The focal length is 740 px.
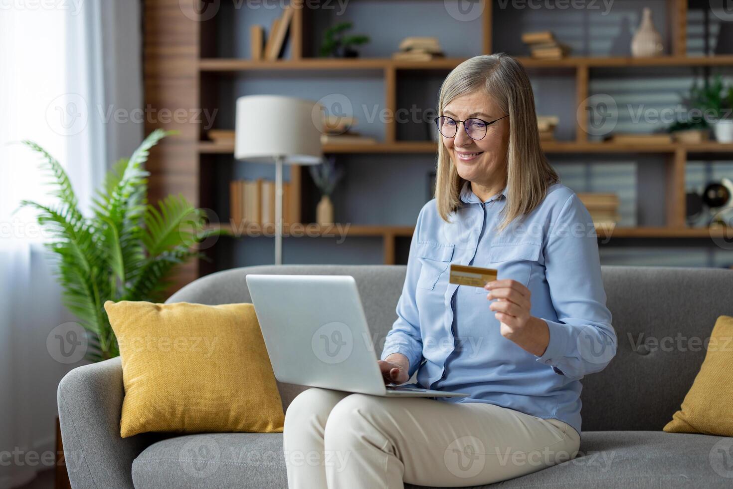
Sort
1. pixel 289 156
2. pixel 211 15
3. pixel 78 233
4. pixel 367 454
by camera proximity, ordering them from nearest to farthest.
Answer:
pixel 367 454 < pixel 78 233 < pixel 289 156 < pixel 211 15

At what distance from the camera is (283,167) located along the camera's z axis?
4.14 metres

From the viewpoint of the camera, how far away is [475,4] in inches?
155

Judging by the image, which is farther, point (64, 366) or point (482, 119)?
point (64, 366)

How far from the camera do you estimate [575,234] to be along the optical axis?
1514mm

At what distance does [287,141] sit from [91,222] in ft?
2.98

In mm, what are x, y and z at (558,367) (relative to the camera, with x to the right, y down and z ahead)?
(374, 240, 1437)

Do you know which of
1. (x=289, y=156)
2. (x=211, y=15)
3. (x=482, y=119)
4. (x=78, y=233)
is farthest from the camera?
(x=211, y=15)

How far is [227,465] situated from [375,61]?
8.51 feet

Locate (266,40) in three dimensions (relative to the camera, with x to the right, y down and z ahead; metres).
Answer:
(-0.56, -1.13, 4.09)

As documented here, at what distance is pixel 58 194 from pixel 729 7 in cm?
346

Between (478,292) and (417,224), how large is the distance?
314 millimetres

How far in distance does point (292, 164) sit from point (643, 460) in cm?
265

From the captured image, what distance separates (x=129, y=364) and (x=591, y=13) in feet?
10.5

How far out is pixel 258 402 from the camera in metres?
1.89

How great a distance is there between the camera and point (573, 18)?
157 inches

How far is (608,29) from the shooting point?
13.1 feet

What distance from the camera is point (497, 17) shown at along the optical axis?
13.2ft

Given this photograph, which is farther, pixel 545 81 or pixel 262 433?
pixel 545 81

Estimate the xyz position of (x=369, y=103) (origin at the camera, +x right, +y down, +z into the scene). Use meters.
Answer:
(0.02, -0.79, 4.12)

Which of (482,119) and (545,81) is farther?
(545,81)

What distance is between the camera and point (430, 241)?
1765mm

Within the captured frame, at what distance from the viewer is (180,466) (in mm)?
1714
